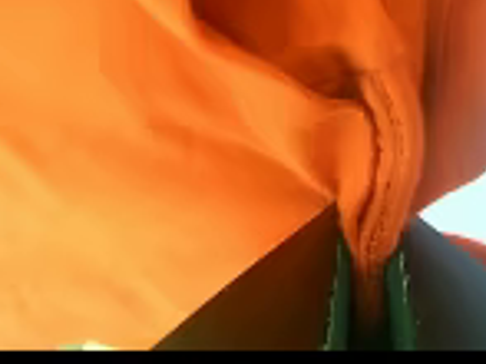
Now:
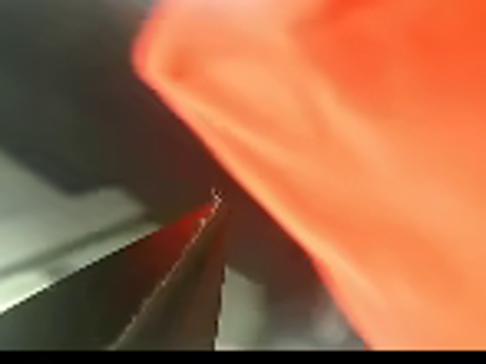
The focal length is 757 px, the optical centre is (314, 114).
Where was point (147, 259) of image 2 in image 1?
on the gripper
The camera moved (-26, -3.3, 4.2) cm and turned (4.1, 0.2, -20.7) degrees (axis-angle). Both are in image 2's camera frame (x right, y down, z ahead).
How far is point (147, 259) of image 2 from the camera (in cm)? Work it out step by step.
Same point in image 1: it moves with the camera, so can't triangulate
Depth by eye ≈ 13.1 cm
